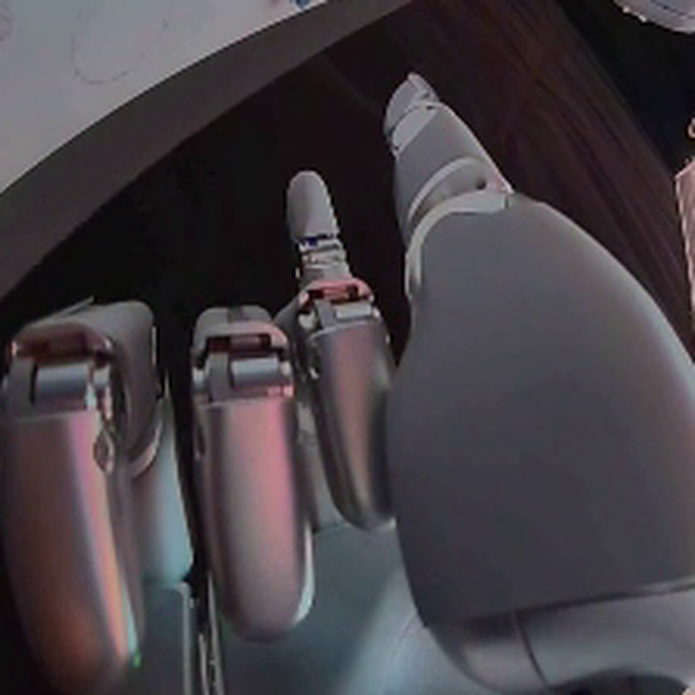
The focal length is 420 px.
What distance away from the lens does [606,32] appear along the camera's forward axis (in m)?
1.996

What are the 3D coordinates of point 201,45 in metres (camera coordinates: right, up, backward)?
(-0.103, 0.155, -0.242)

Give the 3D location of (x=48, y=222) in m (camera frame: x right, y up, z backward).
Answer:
(-0.201, 0.057, -0.239)

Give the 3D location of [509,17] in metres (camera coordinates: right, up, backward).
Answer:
(0.725, 1.224, -1.584)

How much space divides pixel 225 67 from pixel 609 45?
9.190ft

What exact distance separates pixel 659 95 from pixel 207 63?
2957 mm

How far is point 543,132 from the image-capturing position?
4.484ft

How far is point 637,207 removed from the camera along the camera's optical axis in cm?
162.1

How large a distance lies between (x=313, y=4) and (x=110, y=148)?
205 mm

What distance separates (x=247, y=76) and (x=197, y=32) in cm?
12.4

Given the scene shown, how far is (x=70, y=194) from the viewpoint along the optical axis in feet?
0.799

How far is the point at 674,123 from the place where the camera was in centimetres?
203.8

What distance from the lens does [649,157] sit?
2.011 meters

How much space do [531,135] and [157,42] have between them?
1.417 metres

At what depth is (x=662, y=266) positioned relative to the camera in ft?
5.147

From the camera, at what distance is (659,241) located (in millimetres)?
1643

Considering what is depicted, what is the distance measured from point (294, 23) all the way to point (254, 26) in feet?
0.267

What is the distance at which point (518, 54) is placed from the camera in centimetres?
148.0
